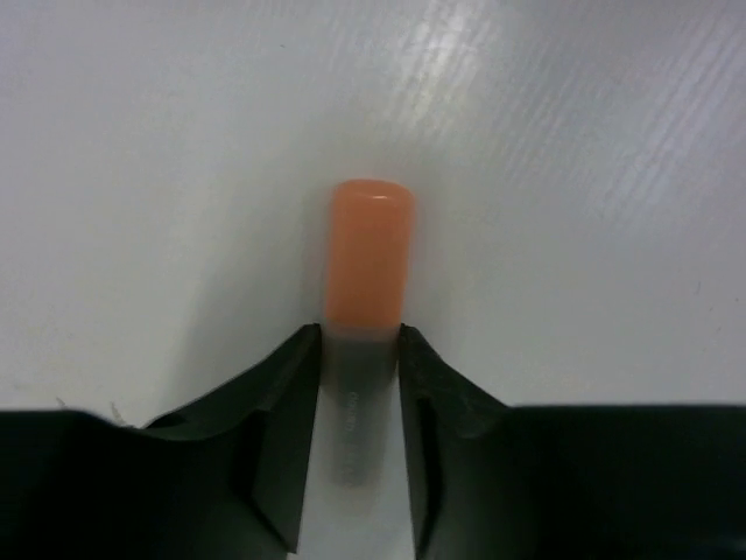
Is the breadth of the orange highlighter at (371, 210) smaller than 0.9 cm? True or false?
false
The orange highlighter at (371, 210) is how far from the camera, in cm?
12.3 cm
